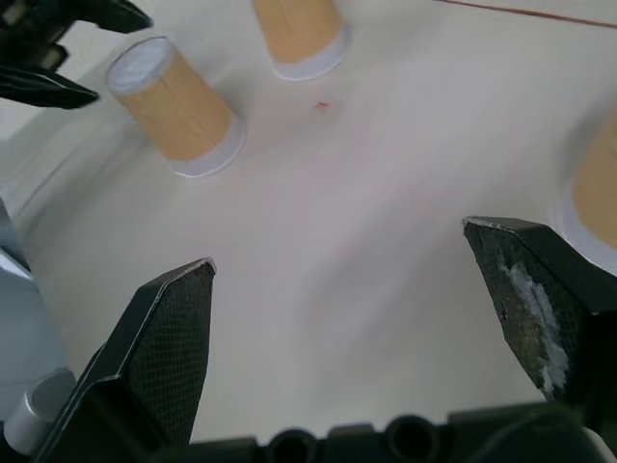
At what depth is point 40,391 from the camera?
1.421ft

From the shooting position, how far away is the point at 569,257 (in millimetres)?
67

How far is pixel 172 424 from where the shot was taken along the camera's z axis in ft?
0.229

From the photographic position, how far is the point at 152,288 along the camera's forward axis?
0.249 ft

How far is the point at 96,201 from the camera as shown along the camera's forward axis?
0.300 meters

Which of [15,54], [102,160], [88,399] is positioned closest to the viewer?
[88,399]

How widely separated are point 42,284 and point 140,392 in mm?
264

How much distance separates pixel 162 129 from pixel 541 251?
24.8 centimetres

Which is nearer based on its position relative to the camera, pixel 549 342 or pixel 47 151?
pixel 549 342

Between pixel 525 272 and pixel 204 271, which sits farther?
pixel 204 271

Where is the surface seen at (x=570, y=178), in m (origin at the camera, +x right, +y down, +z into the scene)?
(0.142, -0.028, 0.201)

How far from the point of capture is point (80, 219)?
0.295 m

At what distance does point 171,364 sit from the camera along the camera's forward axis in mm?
73

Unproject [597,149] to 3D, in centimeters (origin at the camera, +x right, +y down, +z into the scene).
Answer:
(11.6, -3.3, 14.9)

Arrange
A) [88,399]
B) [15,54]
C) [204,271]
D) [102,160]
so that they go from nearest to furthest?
[88,399] → [204,271] → [15,54] → [102,160]

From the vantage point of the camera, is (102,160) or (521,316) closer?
(521,316)

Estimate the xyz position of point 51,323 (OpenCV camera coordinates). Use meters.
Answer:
(-0.168, 0.062, 0.251)

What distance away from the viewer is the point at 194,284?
0.090 metres

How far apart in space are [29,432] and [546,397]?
52.5cm

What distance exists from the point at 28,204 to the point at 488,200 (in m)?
0.356

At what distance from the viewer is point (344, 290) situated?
20.0 cm

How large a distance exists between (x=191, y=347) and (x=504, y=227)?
0.072 meters

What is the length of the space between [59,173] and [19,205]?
0.042 metres
